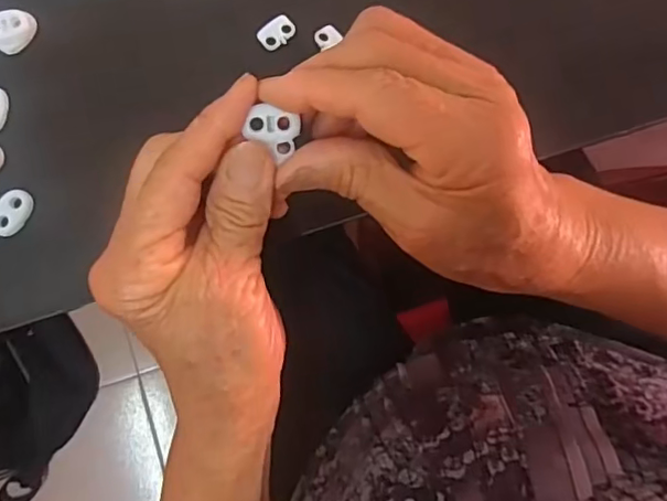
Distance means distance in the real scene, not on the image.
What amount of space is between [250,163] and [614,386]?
0.842ft

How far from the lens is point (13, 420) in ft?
3.158

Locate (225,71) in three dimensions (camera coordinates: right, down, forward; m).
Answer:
(-0.055, -0.090, 0.296)

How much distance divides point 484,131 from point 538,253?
0.187ft

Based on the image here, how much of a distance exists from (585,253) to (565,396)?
0.147 metres

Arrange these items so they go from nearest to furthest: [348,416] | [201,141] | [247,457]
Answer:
1. [201,141]
2. [247,457]
3. [348,416]

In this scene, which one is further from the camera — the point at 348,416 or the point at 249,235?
the point at 348,416

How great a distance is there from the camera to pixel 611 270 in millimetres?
245

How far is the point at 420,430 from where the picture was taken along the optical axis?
1.200 feet

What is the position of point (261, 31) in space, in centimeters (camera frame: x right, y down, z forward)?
(-3.7, -11.0, 29.5)

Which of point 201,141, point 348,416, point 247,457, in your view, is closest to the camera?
point 201,141

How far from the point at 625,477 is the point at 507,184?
0.184m

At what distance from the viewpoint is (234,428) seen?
9.32 inches

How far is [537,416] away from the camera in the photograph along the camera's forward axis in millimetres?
354

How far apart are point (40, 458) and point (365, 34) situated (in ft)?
3.221

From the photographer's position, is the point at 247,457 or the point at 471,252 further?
the point at 247,457

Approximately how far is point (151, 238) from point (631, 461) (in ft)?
0.817

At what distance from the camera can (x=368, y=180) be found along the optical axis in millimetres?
222

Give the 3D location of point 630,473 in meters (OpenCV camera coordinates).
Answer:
(0.131, 0.097, 0.318)

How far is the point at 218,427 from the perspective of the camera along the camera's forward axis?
0.235m

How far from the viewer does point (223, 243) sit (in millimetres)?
219

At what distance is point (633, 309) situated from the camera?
0.835 ft

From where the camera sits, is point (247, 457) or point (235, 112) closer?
point (235, 112)
